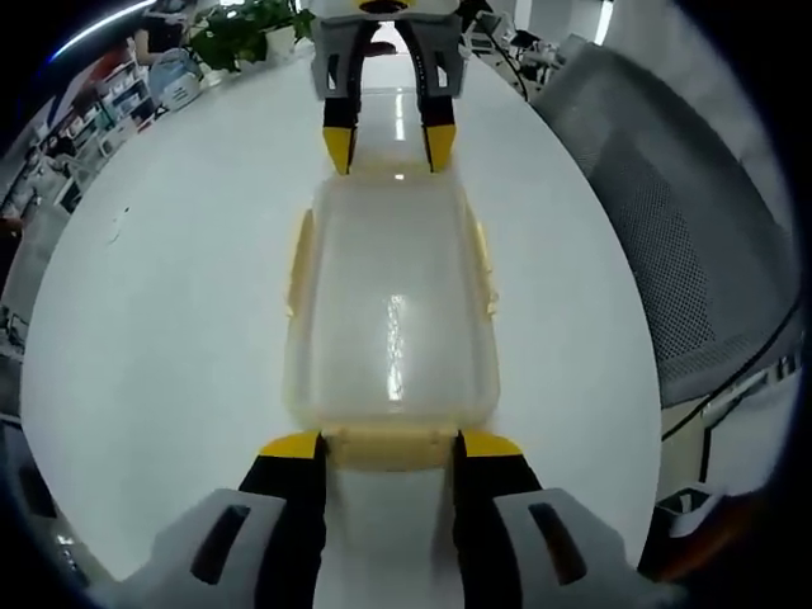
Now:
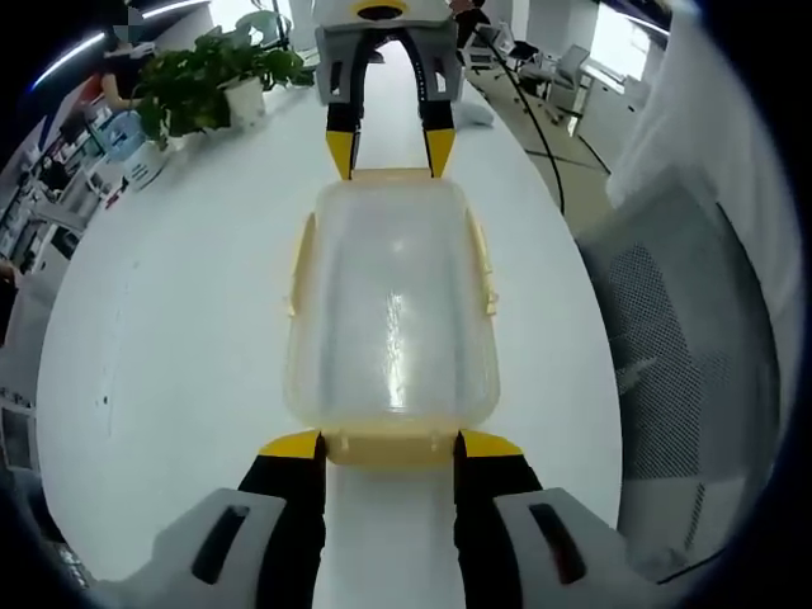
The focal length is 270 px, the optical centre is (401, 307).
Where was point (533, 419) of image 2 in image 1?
[498, 147]
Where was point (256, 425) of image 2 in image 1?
[279, 151]
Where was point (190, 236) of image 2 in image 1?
[238, 105]
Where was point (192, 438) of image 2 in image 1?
[212, 180]
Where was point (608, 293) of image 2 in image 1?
[559, 129]
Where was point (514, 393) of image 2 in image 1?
[479, 134]
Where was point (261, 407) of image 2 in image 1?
[287, 143]
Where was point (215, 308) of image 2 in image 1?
[259, 120]
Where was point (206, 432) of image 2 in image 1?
[229, 170]
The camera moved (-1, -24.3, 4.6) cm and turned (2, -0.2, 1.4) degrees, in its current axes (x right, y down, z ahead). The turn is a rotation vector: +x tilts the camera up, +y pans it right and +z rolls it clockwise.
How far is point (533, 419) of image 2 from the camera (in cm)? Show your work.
Match in image 1: (498, 147)
Lens distortion: too large to triangulate
Depth ≈ 18.1 cm
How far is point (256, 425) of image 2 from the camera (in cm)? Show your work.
Match in image 1: (279, 151)
Lens distortion: too large to triangulate
Depth ≈ 18.0 cm
